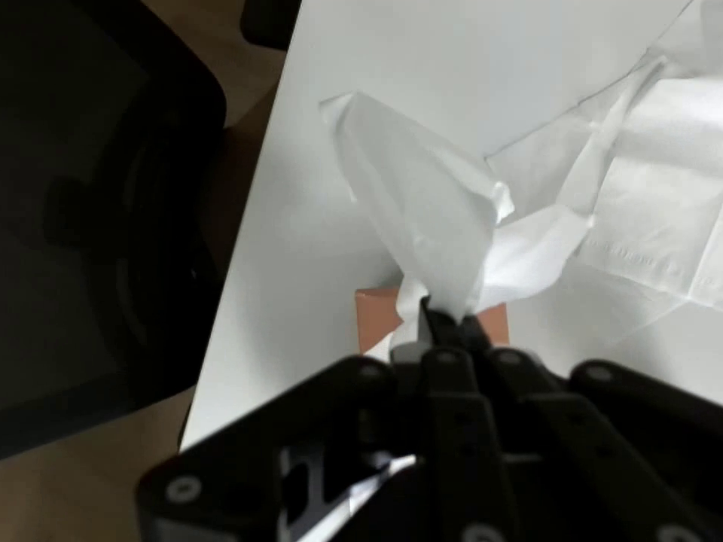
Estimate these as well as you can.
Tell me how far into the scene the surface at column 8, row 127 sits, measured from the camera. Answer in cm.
51.1 cm
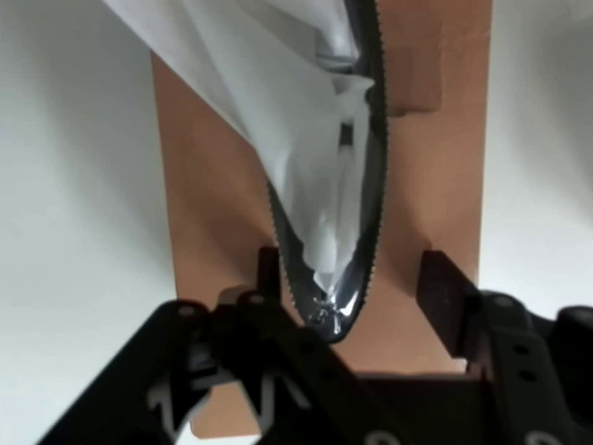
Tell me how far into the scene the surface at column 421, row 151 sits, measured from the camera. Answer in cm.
15.9 cm
